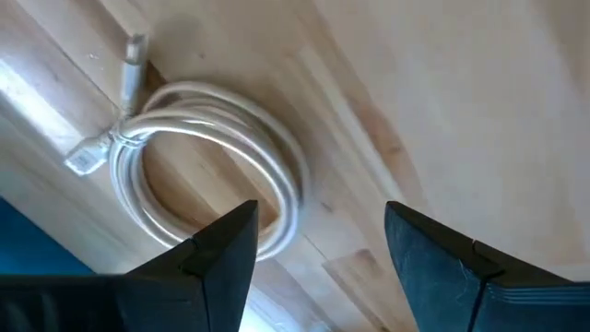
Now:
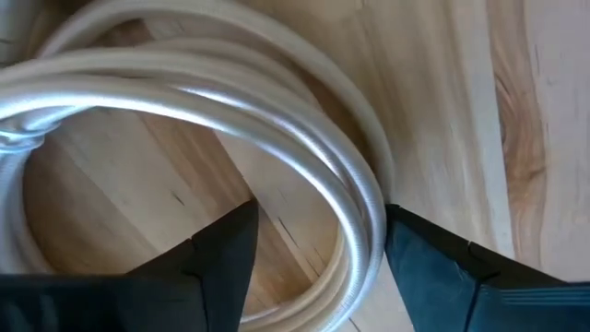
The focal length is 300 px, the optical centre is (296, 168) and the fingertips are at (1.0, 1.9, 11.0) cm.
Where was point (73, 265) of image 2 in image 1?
[173, 207]
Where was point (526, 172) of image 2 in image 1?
[389, 148]
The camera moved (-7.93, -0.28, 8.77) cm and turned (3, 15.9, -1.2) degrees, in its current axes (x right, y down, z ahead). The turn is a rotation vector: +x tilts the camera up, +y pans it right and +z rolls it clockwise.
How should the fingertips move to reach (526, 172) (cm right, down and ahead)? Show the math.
In image 1: (389, 148)
Lens distortion: small
Corrected for the turn = (389, 148) rotated by (-3, -15.9, 1.2) degrees = (303, 165)
Shift in x = 303 − 526 = -223 px
Pixels from centre = 303 − 296 = 7 px
Depth = (focal length × move right − pixels from centre × move ahead) ÷ shift = (300 × (-7.93) − 7 × 8.77) ÷ (-223) = (-2379 − 61.39) ÷ (-223) = -2440.39 ÷ (-223) = 10.9 cm
Right of the camera ≈ 8.5 cm
Down from the camera ≈ 0.2 cm
Offset = (right, down, depth) − fingertips = (8.5, 0.2, 10.9) − (1.0, 1.9, 11.0) = (7.5, -1.7, -0.1) cm
Would the fingertips close on that exact spot? no
